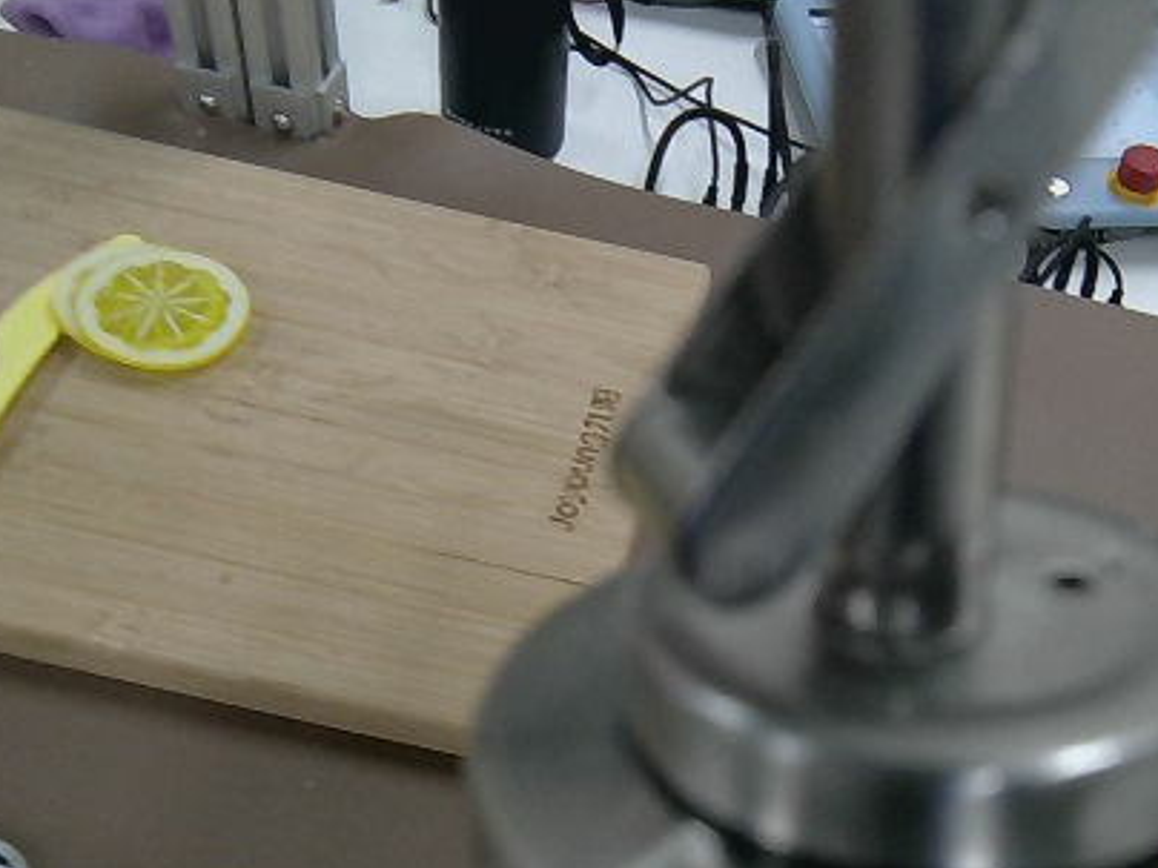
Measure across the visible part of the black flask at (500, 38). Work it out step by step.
Physical size: about 6.6 cm
Edges: (439, 38), (566, 38)
Size in the image = 566 - 439 = 127 px
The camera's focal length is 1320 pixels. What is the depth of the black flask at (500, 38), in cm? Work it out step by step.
Depth = focal length * physical size / size in the image = 1320 * 6.6 / 127 = 68.6 cm
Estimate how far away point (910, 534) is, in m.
0.144
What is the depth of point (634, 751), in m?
0.157
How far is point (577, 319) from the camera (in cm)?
51.3
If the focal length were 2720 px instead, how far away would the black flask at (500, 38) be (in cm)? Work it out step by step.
Depth = focal length * physical size / size in the image = 2720 * 6.6 / 127 = 141.4 cm
